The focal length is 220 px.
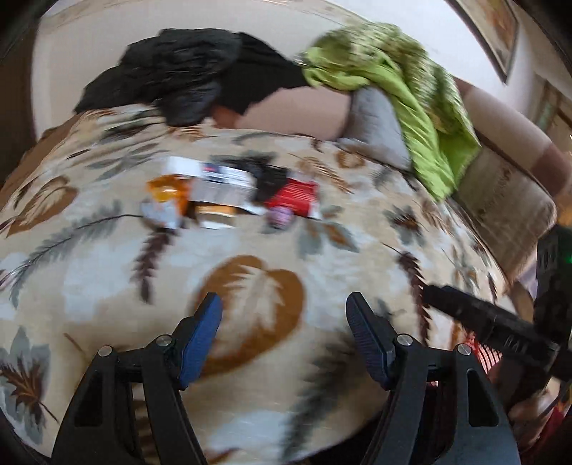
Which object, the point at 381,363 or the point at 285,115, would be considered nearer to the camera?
the point at 381,363

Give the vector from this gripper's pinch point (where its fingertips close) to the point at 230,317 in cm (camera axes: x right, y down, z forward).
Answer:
(-5.3, 4.2, 7.1)

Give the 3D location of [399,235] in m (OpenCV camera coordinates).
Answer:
(0.227, -0.006, 0.394)

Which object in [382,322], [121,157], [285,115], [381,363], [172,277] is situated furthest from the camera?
[285,115]

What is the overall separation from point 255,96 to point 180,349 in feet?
2.236

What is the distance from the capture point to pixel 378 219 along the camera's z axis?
0.411 metres

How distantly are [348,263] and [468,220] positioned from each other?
0.675 meters

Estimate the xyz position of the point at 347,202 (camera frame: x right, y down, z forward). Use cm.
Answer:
(12.3, -7.0, 42.0)

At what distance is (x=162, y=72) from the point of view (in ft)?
1.310

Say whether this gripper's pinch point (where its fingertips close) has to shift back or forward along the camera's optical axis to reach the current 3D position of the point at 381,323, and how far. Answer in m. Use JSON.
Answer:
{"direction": "back", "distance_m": 0.044}

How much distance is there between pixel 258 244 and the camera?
0.938 ft

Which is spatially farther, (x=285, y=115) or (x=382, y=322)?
(x=285, y=115)

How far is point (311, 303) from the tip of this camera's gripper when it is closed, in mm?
119

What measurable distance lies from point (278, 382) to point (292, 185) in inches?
11.74

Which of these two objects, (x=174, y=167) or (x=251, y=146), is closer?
(x=174, y=167)

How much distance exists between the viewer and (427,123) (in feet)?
1.965

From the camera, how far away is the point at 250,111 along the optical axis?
1.909ft

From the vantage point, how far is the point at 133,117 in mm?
416

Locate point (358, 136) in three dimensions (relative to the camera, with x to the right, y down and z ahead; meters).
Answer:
(0.242, -0.337, 0.645)

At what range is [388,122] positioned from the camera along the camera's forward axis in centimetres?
61.5

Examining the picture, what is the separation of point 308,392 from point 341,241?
8.91 inches

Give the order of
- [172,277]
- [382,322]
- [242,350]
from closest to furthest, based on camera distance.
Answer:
[382,322]
[242,350]
[172,277]

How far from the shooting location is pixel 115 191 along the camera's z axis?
0.246 m

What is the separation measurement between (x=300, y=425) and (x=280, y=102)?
2.448ft

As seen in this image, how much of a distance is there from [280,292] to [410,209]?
1.443ft

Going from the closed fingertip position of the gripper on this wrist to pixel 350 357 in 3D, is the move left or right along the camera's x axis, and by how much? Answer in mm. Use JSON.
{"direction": "right", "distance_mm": 70}

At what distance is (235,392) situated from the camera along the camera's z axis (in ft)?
0.498
